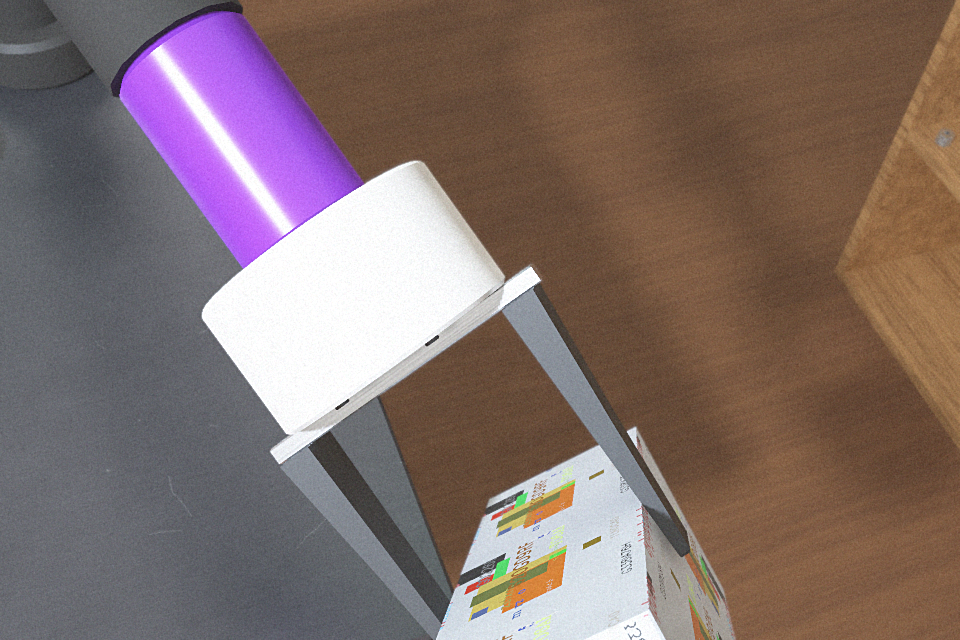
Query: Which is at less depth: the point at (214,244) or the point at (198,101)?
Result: the point at (198,101)
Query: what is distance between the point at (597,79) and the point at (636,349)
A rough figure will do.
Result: 0.6 meters
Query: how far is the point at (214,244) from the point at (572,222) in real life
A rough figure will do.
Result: 1.0 meters
